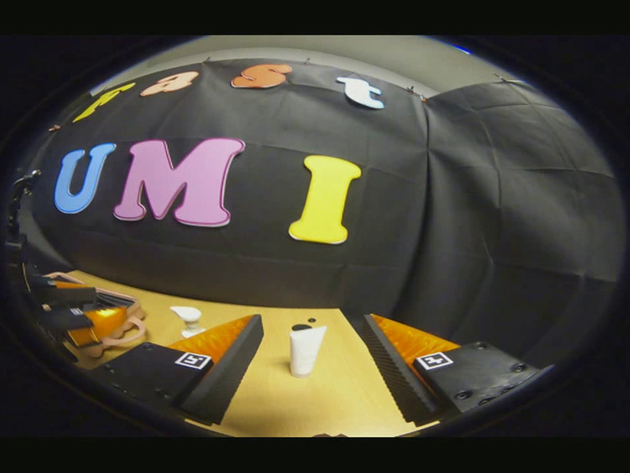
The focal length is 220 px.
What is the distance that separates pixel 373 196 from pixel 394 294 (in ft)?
1.364

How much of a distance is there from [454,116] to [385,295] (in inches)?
36.47

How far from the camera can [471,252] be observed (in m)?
0.556

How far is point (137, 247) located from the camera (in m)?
0.460

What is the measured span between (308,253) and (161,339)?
1.584 ft

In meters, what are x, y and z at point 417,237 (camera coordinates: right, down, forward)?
(0.370, 0.002, 0.694)

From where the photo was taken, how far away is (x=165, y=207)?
462 millimetres

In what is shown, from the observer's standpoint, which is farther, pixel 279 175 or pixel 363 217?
pixel 363 217

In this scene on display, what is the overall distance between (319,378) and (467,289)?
0.565 meters

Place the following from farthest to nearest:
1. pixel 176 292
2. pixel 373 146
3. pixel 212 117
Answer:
1. pixel 373 146
2. pixel 176 292
3. pixel 212 117

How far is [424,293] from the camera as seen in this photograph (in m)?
0.656

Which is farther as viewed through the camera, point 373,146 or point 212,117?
point 373,146

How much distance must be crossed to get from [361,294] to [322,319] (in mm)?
171

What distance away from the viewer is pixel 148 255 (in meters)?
0.478

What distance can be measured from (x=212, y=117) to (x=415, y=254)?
85.1 cm

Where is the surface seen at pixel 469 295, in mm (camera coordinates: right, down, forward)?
(521, 219, 536)

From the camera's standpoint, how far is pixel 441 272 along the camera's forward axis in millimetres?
622

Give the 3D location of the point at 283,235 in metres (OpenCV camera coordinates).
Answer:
(-0.085, -0.003, 0.569)

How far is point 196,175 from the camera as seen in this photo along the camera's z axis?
1.556 feet

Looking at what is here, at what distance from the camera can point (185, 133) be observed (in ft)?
1.480

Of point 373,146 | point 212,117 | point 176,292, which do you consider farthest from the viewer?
point 373,146

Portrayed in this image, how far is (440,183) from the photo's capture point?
2.134 ft
